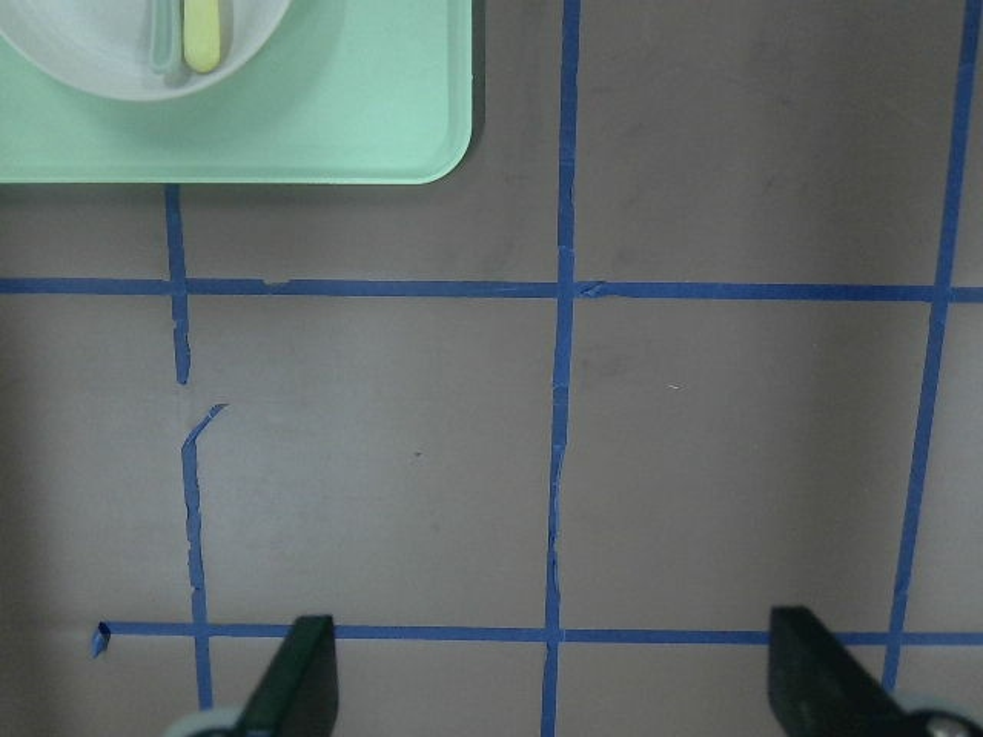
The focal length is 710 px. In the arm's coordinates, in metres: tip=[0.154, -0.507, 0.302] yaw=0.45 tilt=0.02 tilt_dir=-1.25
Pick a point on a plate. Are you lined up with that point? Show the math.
Plate: at (89, 45)
Where the gripper would land: (518, 403)
Gap right in the image ≈ -0.249 m
Gap up in the image ≈ 0.222 m
Image right, in the arm's axes = (cos(yaw), sin(yaw)) = (cos(0.45), sin(0.45)) = (0.900, 0.435)
Image up, in the arm's axes = (-sin(yaw), cos(yaw)) = (-0.435, 0.900)
Move = gap right × image right + gap up × image up = -0.249 × (0.900, 0.435) + 0.222 × (-0.435, 0.900) = (-0.321, 0.091) m
Goal = tip + move = (0.154, -0.507) + (-0.321, 0.091) = (-0.167, -0.416) m
Distance to move = √((-0.321)² + 0.091²) = 0.334 m
Lined up (within 0.02 m)? 0.334 ≥ 0.02, so no
